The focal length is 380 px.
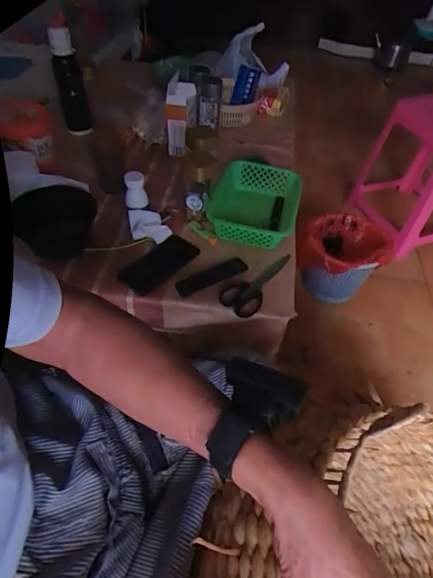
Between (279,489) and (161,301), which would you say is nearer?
(279,489)

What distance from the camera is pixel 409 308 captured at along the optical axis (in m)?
1.182

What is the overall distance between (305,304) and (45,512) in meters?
1.021

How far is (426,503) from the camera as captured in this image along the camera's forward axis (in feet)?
2.163

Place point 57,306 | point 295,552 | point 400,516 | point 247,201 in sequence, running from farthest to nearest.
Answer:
point 247,201, point 400,516, point 57,306, point 295,552

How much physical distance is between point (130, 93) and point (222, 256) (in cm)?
61.2

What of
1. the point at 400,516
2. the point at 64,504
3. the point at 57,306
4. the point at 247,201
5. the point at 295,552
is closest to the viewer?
the point at 295,552

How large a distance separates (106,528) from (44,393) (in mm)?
183

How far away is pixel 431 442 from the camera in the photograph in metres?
0.574

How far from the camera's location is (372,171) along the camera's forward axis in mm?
1665

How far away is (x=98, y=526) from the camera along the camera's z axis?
0.402 meters

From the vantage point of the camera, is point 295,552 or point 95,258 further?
point 95,258

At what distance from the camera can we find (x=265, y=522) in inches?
14.48

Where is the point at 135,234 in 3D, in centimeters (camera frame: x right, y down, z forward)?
(-16.7, -11.2, 77.2)

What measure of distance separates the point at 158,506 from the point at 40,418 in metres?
0.186

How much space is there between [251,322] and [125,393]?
0.394 m

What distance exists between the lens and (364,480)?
2.344 feet

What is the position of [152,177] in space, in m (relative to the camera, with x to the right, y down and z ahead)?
(-0.163, -0.282, 0.952)

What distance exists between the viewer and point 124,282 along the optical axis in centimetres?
70.8

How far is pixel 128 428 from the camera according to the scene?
0.497 m

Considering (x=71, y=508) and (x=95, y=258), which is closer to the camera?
(x=71, y=508)

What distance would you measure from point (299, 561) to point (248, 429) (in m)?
0.088

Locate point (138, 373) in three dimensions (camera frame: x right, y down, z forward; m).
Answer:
(-0.067, 0.072, 0.320)
